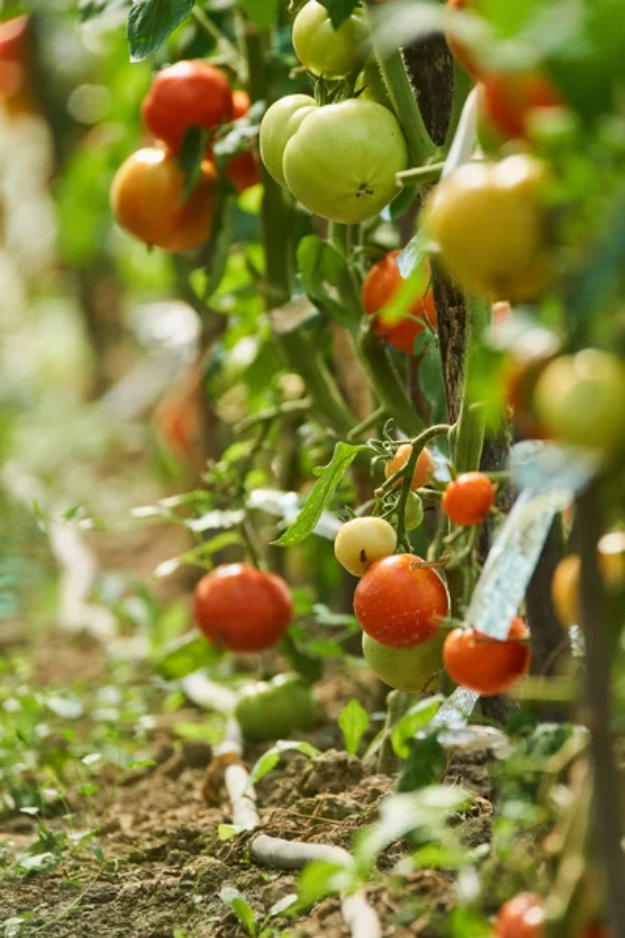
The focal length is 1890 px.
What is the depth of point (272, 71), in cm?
145.8
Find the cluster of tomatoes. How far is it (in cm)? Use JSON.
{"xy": [422, 597], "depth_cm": 104.3}
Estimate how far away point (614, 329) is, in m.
0.812
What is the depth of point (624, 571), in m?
0.889
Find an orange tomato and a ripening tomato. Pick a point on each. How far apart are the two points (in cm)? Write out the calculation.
Orange tomato: at (163, 200), depth ≈ 138.7 cm
Ripening tomato: at (492, 227), depth ≈ 83.2 cm
Difference across the image ≈ 20.9 cm
Depth difference = 138.7 − 83.2 = 55.5 cm
Total distance = √(difference across the image² + depth difference²) = √(20.9² + 55.5²) = 59.3 cm
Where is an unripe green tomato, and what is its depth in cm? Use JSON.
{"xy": [346, 160], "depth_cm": 104.7}
